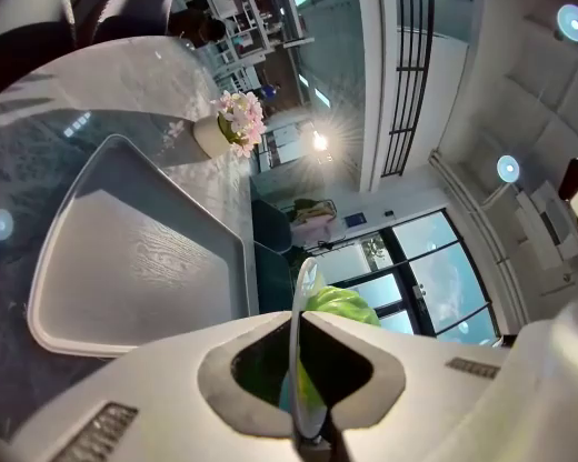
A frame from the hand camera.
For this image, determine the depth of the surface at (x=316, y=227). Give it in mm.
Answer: 3533 mm
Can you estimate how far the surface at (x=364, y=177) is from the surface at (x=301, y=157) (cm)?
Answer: 194.9 cm
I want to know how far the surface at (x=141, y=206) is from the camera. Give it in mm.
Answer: 204 mm
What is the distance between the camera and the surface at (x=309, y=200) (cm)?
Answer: 372.8 cm
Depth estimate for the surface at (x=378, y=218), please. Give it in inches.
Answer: 142.4 in
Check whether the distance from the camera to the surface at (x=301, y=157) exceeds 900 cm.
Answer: No
